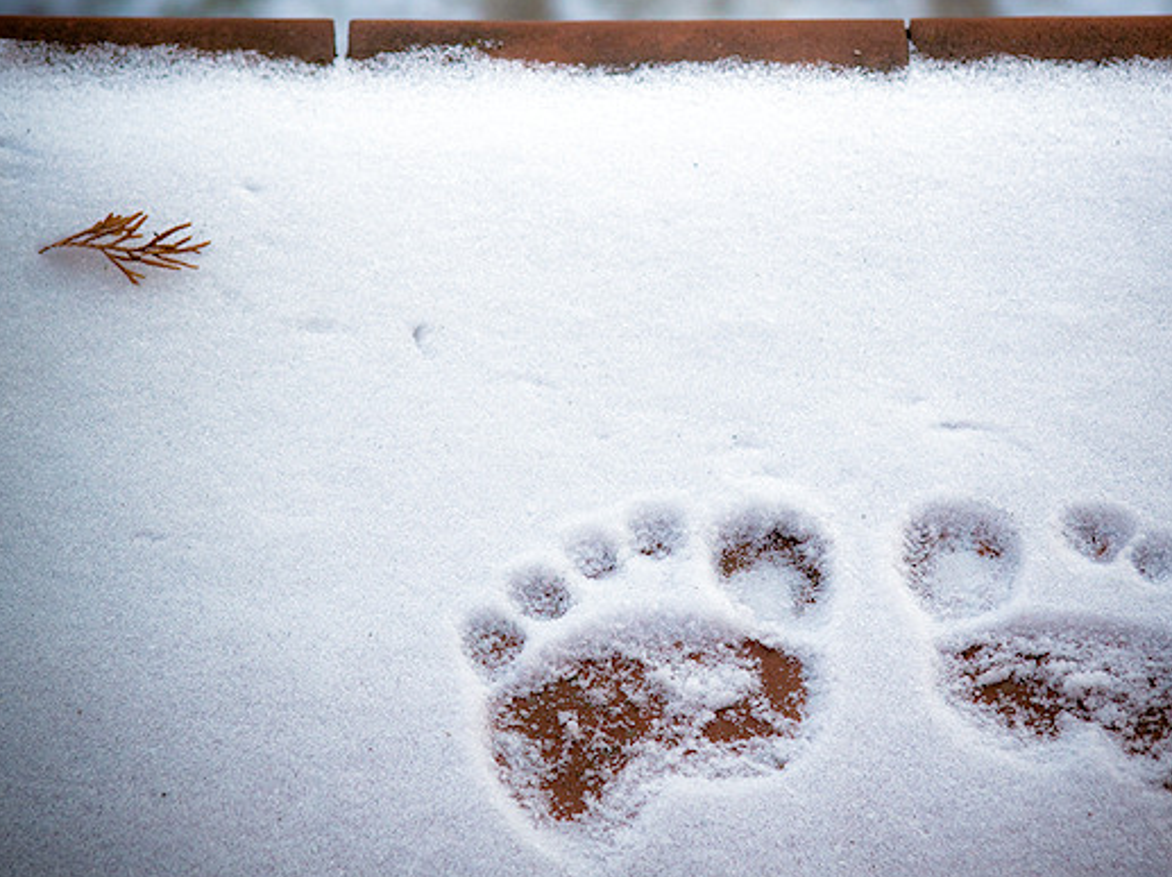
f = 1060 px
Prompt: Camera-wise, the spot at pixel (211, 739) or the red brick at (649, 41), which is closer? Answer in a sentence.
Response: Comparing the spot at pixel (211, 739) and the red brick at (649, 41), the smaller distance from the camera belongs to the spot at pixel (211, 739).

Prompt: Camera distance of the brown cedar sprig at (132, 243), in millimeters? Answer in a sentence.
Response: The brown cedar sprig at (132, 243) lies at roughly 339 millimeters from the camera.

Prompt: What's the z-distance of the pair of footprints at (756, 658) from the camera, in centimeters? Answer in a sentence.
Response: The camera is separated from the pair of footprints at (756, 658) by 31.1 centimeters.

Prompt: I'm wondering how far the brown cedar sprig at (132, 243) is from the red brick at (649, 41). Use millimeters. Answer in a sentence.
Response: The distance of the red brick at (649, 41) from the brown cedar sprig at (132, 243) is about 180 millimeters.

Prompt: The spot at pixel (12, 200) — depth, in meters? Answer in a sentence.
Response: The z-distance from the camera to the spot at pixel (12, 200) is 0.344 meters.

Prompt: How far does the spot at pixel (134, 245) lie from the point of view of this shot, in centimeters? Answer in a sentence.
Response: From the lens, the spot at pixel (134, 245) is about 34.0 centimeters away.

